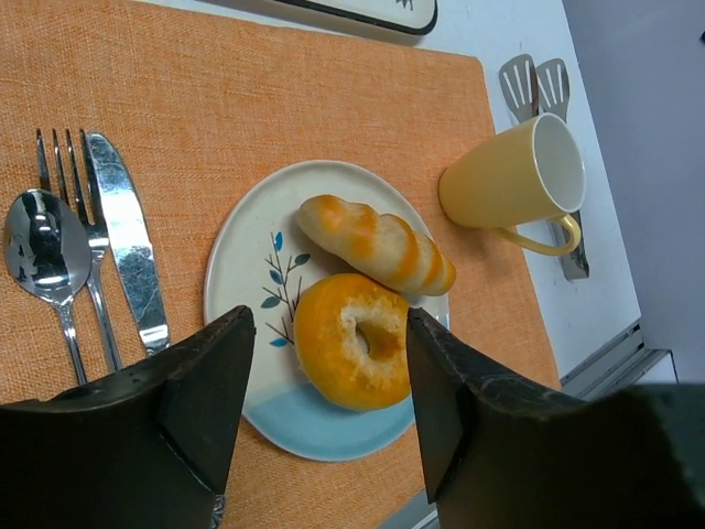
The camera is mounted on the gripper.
### Find the distance between point <485, 186> and the camera. Roughly is fine. Tell me briefly.
Along the camera's viewing axis, point <485, 186> is 0.36 meters out.

### Which would the camera see as farther away: point <105, 421> or point <320, 268>? Tell me briefly.
Ranking point <105, 421> and point <320, 268> by depth, the farther comes out as point <320, 268>.

### what depth is point <136, 66> at
Roughly is fine. Tell me briefly.
In camera coordinates, point <136, 66> has a depth of 0.24 meters.

